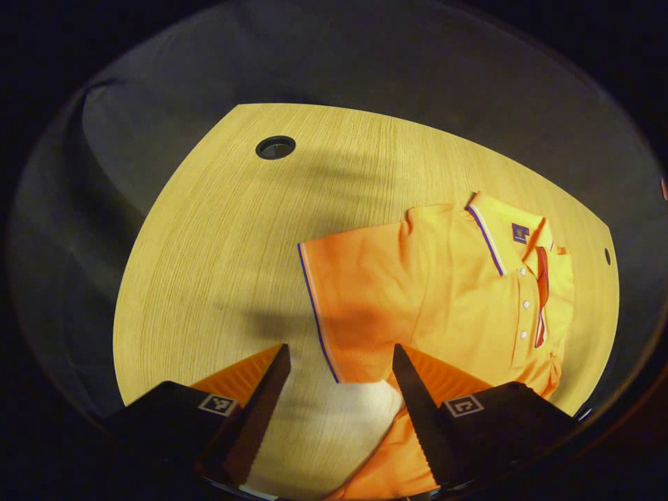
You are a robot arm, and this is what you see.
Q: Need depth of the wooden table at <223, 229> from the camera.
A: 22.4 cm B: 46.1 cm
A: A
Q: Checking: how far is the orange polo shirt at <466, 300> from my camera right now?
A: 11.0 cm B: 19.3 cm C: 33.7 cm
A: B
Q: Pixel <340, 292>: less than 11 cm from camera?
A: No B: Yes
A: A
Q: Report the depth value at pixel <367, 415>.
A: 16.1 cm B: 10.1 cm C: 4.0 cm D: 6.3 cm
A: A
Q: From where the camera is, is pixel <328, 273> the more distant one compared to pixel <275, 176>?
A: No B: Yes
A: A
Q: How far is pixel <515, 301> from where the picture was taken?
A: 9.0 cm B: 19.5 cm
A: B
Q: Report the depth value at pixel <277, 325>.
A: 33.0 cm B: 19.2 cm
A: B
